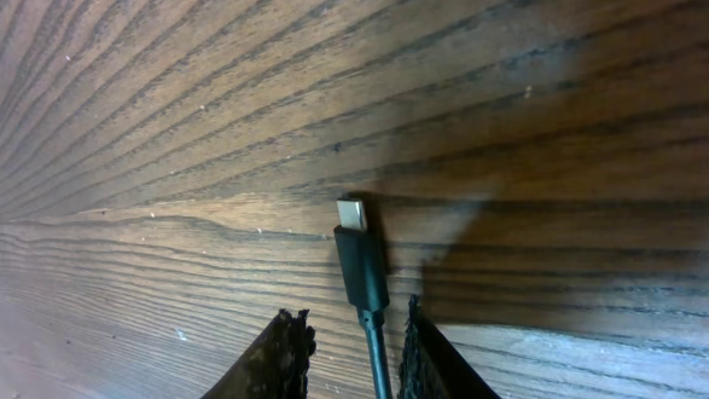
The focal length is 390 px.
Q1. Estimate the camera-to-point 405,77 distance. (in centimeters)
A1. approx. 7.6 cm

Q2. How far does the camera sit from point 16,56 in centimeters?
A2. approx. 14.5 cm

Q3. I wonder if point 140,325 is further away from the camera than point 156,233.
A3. yes

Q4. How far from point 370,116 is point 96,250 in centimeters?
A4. approx. 17.6 cm

